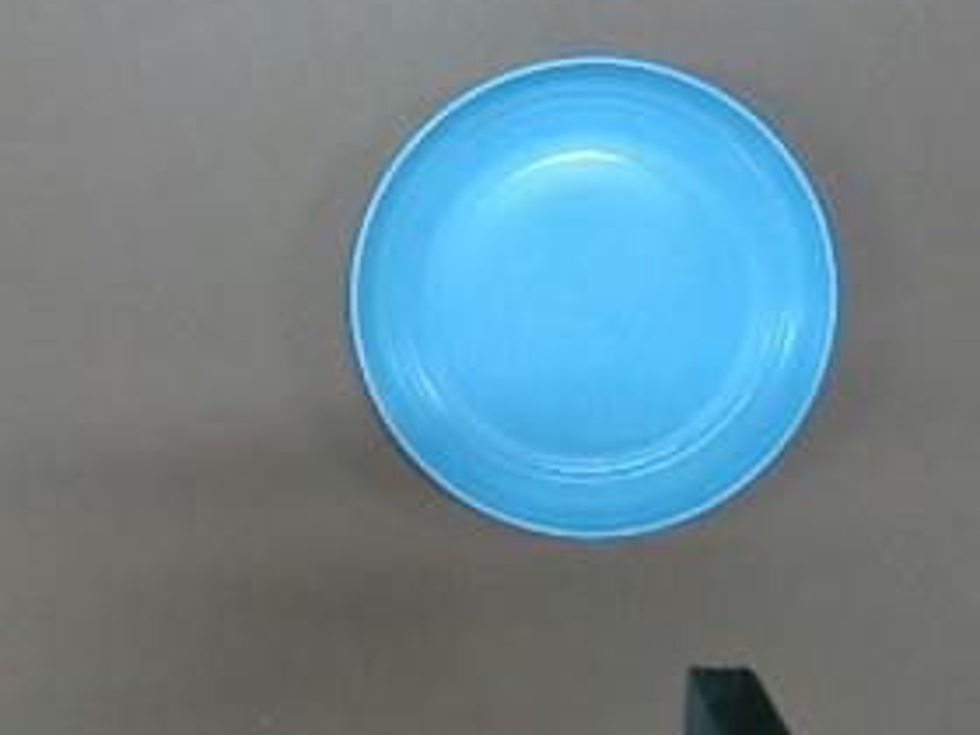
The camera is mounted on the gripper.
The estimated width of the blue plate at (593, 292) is 7.7 inches.
